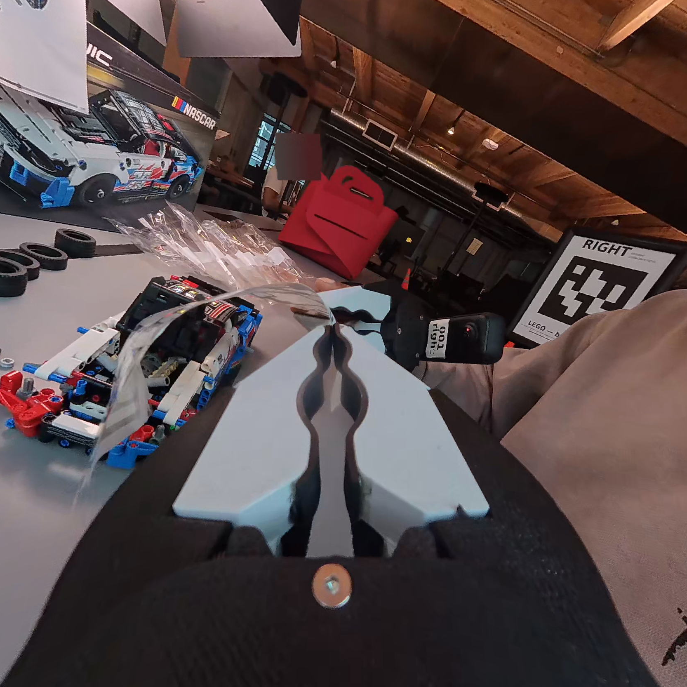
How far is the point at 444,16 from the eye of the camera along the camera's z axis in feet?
10.80

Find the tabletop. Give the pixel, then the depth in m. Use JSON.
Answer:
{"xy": [3, 541], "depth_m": 0.147}

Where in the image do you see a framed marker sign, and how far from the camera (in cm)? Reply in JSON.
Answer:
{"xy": [598, 288], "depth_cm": 76.7}

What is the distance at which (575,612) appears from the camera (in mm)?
50

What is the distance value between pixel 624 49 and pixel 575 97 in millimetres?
456

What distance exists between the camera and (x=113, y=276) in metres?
0.44

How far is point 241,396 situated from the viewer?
0.09m

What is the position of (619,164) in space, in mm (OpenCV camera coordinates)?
(2805, -1807, 3568)

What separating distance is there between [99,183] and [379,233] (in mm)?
770

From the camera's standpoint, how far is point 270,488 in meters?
0.07

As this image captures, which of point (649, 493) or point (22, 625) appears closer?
point (22, 625)

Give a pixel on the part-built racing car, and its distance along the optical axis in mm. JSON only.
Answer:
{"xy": [184, 389], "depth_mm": 244}

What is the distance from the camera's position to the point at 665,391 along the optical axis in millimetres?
268

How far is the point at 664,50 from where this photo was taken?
3182mm

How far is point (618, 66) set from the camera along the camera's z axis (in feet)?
10.71

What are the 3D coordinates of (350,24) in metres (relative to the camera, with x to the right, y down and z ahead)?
(0.059, -3.081, 3.395)

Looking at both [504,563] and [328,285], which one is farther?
[328,285]

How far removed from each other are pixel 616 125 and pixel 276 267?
438.9cm

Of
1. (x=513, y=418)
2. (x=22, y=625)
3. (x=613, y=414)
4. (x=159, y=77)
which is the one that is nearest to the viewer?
(x=22, y=625)

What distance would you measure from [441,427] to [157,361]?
0.843 feet
